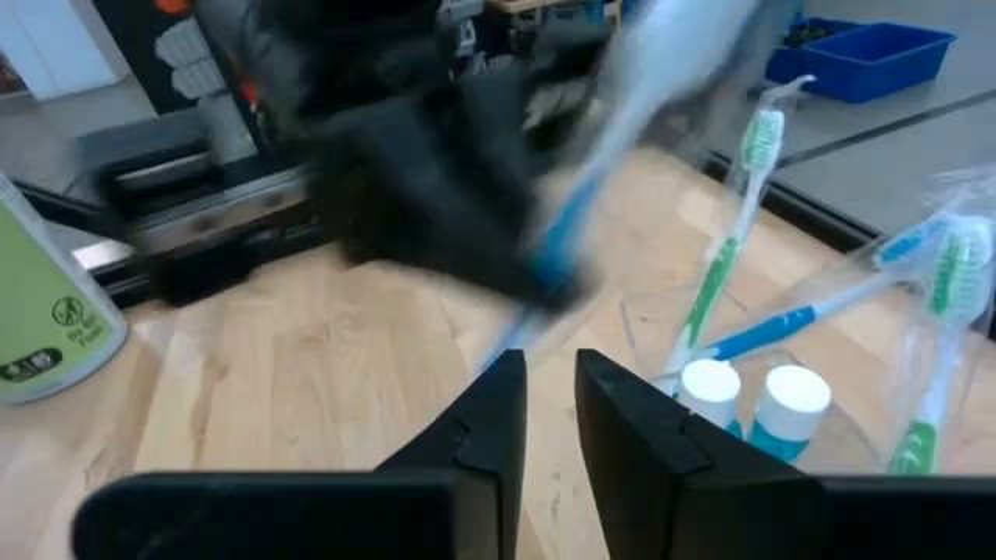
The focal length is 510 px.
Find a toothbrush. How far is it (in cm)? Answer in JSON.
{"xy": [962, 273], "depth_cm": 14.1}
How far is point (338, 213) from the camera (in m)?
0.149
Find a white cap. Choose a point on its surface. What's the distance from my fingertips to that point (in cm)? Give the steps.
Where the fingertips would meet: pixel (549, 367), depth ≈ 10.9 cm
White cap: pixel (797, 397), depth ≈ 18.7 cm
Ahead = object depth - fingertip depth = 18.7 - 10.9 = 7.8 cm
Right of the fingertips ≈ 10.1 cm
Down from the fingertips ≈ 2.5 cm
Straight-line distance = √(ahead² + right² + down²) = √(7.8² + 10.1² + 2.5²) = 13.0 cm
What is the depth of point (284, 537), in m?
0.036
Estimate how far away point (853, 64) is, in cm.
234.1
